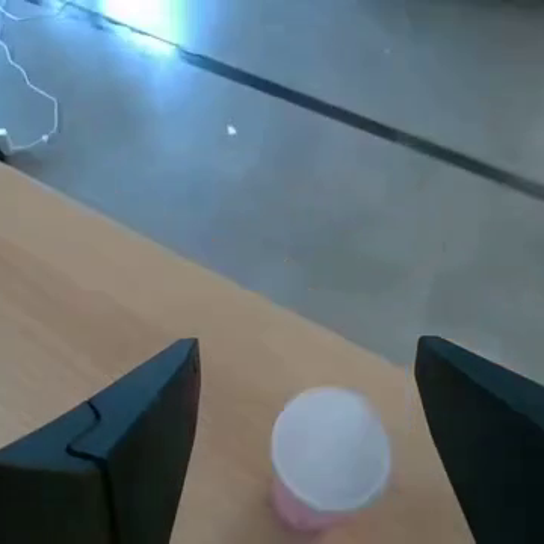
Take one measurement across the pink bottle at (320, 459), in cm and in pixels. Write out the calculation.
Actual size ~ 2.5 cm
Edges: (272, 459), (390, 459)
Apparent size = 390 - 272 = 118 px
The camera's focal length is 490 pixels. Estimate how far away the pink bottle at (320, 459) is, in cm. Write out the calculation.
Depth = focal length * actual size / apparent size = 490 * 2.5 / 118 = 10.4 cm
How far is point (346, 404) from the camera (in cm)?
11.1
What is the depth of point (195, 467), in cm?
16.4
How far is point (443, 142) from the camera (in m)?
1.726
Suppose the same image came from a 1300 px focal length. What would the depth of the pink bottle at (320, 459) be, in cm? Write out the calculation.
Depth = focal length * actual size / apparent size = 1300 * 2.5 / 118 = 27.5 cm
